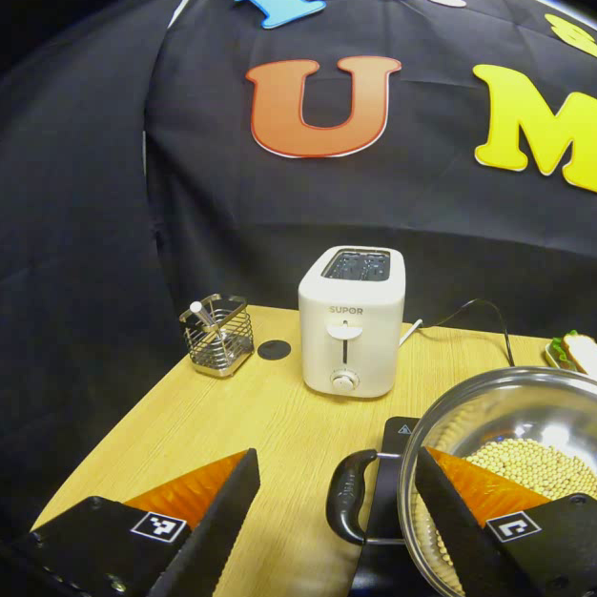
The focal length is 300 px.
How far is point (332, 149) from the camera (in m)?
0.476
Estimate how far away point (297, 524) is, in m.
0.213
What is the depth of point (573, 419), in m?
0.219
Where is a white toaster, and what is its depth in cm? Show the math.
Pixel: (353, 284)
Endpoints: (299, 321), (401, 321)
Apparent span = 401 - 299 = 102 px
True span: about 11.0 cm
Depth = focal length * true span / apparent span = 300 * 11.0 / 102 = 32.4 cm
